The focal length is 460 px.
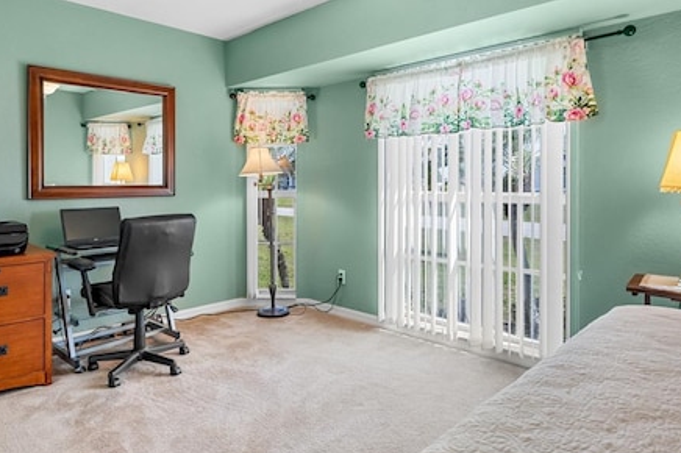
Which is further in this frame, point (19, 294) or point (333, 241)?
point (333, 241)

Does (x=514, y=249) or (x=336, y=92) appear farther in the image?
(x=336, y=92)

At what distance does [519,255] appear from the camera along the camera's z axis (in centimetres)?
302

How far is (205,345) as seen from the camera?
332 centimetres

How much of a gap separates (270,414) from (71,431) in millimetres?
938

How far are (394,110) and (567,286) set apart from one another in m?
1.71

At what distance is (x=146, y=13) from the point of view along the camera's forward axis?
345cm

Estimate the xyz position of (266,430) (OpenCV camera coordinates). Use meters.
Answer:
(-0.35, 0.96, 2.21)

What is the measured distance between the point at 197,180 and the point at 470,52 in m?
2.50

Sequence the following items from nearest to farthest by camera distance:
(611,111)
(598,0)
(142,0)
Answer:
(598,0) < (611,111) < (142,0)

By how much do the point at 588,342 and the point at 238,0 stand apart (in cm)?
306

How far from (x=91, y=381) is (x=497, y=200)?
2779mm

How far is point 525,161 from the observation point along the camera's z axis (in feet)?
9.70

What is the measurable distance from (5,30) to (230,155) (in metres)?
1.91

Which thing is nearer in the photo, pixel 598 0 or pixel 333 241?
pixel 598 0

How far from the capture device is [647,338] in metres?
1.49

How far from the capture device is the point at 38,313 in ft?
8.64

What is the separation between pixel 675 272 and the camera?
2515mm

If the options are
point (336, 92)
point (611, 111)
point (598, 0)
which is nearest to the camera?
point (598, 0)

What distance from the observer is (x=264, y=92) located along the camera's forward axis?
4.16m

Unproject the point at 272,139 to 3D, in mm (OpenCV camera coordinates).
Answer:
(-627, -800, 4147)

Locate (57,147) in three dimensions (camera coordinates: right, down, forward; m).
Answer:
(-2.04, -0.57, 3.21)

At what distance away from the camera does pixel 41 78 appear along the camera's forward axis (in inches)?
121
